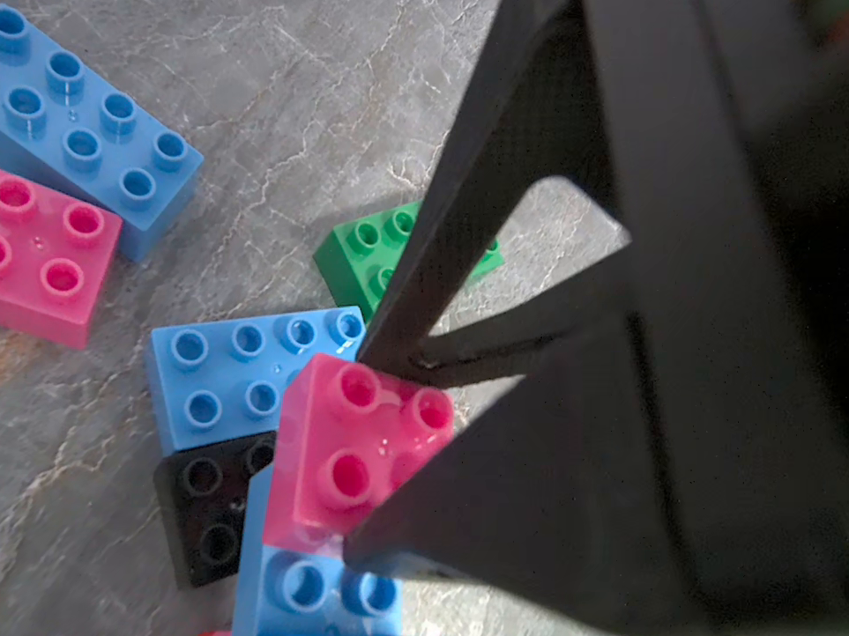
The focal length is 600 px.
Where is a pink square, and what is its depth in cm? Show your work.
Location: (35, 246)
Endpoints: (8, 327), (51, 189)
Size in the image = √((51 - 8)² + (327 - 189)²) = 145 px
Physical size ≈ 3.5 cm
Depth = focal length × physical size / size in the image = 600 × 3.5 / 145 = 14.5 cm
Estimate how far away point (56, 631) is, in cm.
14.7
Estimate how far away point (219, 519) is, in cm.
15.3
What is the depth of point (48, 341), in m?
0.16
